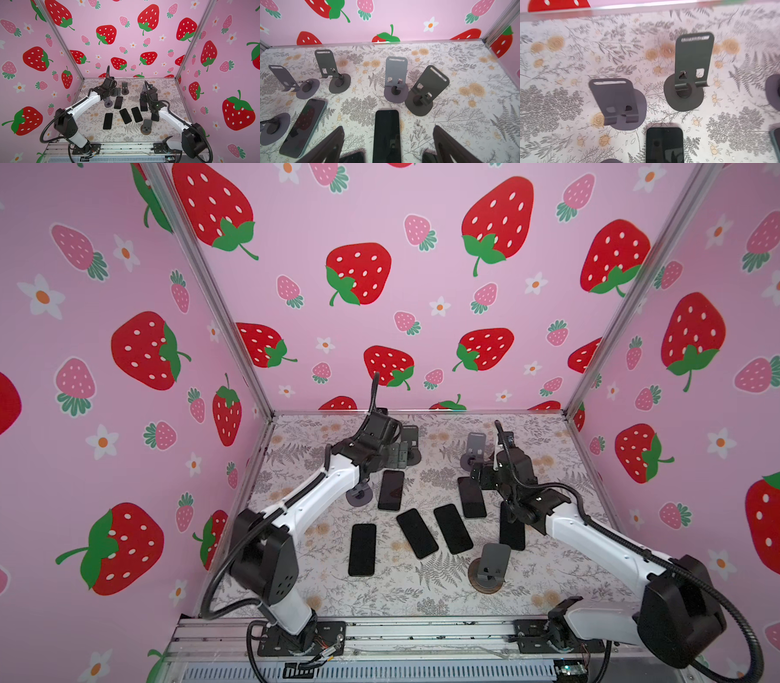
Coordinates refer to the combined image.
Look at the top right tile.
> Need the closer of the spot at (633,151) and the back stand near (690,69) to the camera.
the back stand near (690,69)
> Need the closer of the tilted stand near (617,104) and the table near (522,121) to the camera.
the tilted stand
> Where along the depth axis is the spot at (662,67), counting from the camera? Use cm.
~33.4 cm
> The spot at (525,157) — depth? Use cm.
~27.4 cm
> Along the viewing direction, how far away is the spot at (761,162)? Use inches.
~9.9 in
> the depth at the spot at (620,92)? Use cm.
~21.3 cm
